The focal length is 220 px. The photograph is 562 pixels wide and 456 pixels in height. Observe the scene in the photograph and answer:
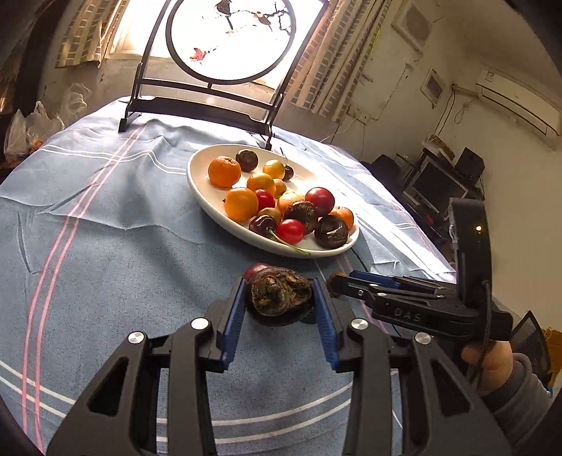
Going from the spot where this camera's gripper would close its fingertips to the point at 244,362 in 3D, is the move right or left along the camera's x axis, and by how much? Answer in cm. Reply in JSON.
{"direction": "left", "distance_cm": 2.5}

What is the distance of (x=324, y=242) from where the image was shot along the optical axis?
0.259 m

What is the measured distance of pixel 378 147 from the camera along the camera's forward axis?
141.9cm

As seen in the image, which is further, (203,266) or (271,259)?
(271,259)

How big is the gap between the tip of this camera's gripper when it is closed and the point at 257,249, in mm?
104

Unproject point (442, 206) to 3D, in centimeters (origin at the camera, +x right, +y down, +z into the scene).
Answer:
(117.4, -17.3, 122.4)

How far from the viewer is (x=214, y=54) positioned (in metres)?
0.343

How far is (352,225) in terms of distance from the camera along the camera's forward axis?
29.3cm

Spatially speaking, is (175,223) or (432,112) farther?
(432,112)

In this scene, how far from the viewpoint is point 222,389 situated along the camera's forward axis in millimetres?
113

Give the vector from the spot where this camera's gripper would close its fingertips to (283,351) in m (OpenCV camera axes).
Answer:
(0.004, 0.062, 0.022)

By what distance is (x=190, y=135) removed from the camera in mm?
398

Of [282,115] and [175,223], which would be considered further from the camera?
[282,115]

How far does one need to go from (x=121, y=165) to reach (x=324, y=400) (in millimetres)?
357

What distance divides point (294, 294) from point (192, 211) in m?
0.170

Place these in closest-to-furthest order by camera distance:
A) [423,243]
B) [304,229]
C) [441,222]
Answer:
1. [304,229]
2. [423,243]
3. [441,222]

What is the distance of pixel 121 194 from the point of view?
19.6 centimetres

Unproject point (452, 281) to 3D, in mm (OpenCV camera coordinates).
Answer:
(405, 119, 372)

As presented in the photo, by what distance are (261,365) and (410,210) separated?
1.194 meters

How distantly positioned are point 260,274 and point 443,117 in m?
2.119

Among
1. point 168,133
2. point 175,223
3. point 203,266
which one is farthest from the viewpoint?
point 168,133

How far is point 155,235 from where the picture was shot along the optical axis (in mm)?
175

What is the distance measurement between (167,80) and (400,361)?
55.9cm

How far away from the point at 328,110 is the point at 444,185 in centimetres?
101.8

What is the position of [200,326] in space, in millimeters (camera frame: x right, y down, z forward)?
(-30, 37, 74)

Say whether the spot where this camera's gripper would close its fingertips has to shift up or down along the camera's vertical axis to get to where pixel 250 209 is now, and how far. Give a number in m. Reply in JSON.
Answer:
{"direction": "up", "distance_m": 0.058}

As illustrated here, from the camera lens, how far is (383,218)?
0.473 metres
